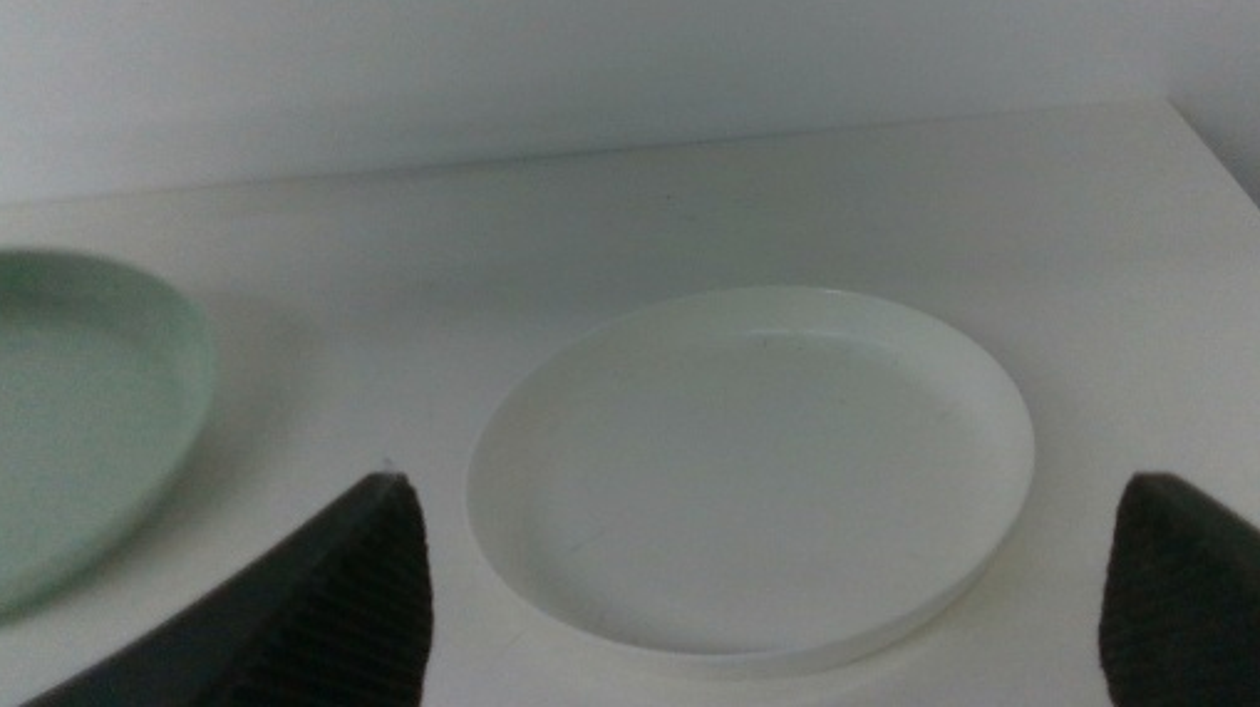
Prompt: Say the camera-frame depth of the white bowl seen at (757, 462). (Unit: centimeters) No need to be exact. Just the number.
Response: 38

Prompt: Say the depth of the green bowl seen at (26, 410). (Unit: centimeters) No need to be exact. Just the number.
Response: 46

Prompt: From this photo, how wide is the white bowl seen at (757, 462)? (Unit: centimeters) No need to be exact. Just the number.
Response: 18

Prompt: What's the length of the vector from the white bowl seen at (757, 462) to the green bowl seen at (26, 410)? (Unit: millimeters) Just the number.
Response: 307

